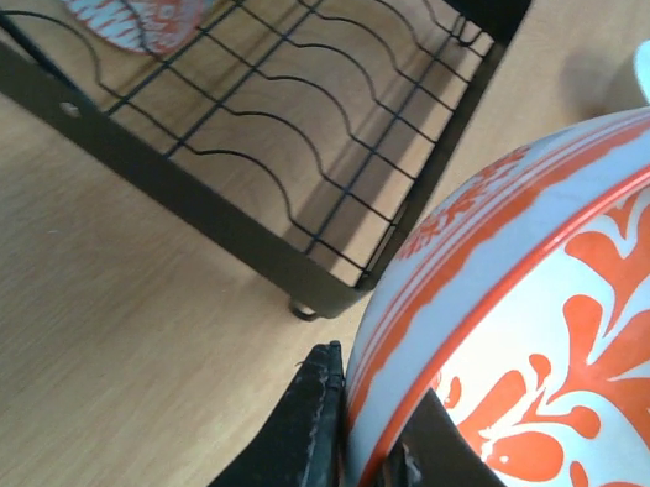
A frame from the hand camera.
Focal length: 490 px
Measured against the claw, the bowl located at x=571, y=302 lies right.
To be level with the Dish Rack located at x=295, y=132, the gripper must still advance 23 centimeters.
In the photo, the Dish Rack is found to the left of the gripper.
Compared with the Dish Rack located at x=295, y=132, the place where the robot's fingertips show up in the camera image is lower.
